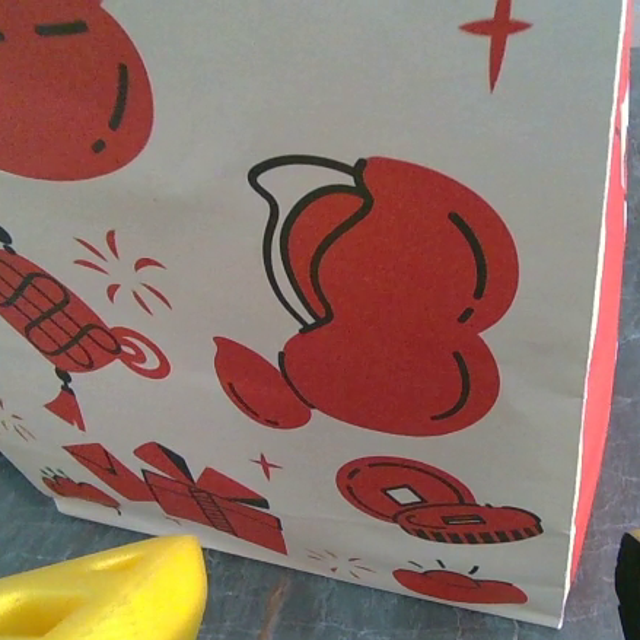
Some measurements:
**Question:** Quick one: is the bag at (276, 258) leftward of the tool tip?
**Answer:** yes

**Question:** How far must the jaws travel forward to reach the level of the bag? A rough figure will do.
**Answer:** 24 millimetres

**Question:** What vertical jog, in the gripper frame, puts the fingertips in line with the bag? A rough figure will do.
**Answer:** 44 millimetres up

